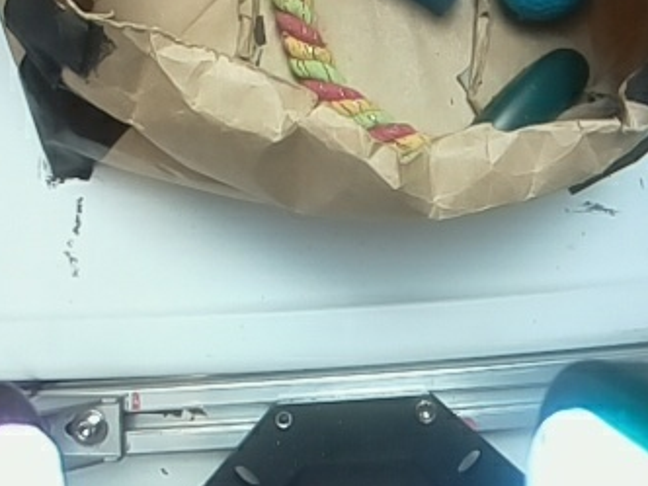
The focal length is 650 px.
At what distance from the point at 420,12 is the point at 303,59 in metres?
0.059

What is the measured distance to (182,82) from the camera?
185 millimetres

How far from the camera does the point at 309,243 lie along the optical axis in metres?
0.296

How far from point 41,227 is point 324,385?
15.0 cm

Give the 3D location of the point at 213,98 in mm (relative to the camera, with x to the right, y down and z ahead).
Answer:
(-32, -42, 186)

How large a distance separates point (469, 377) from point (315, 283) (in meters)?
0.083

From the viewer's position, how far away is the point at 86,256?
0.949ft

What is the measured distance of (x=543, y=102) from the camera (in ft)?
0.909

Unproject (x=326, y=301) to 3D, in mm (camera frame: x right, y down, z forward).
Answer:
(2, 27, 297)

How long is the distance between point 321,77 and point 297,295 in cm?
9.9

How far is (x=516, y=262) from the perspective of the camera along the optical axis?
11.95 inches

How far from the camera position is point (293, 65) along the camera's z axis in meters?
0.280

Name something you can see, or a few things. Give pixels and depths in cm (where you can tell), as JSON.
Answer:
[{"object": "white lid", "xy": [326, 285], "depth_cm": 29.7}, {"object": "brown paper basket", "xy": [192, 96], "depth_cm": 18.6}, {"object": "dark teal capsule", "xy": [535, 88]}, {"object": "multicoloured rope", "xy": [301, 10]}]

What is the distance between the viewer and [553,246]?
30.5 cm

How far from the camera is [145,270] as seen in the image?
29.1 centimetres
